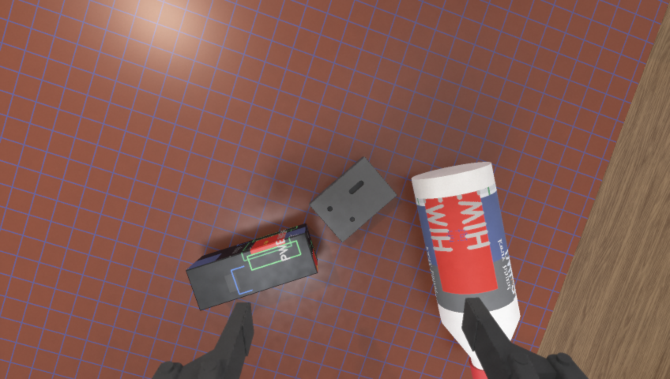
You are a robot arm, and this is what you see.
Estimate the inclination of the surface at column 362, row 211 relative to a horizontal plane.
0°
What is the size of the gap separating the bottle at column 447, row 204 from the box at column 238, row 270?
3 in
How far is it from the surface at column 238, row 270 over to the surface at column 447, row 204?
6 in
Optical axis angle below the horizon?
84°
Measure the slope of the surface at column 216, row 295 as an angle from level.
0°
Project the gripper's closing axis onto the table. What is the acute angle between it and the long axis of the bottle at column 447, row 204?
78°
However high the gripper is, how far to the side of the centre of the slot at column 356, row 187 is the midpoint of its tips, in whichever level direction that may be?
2 in
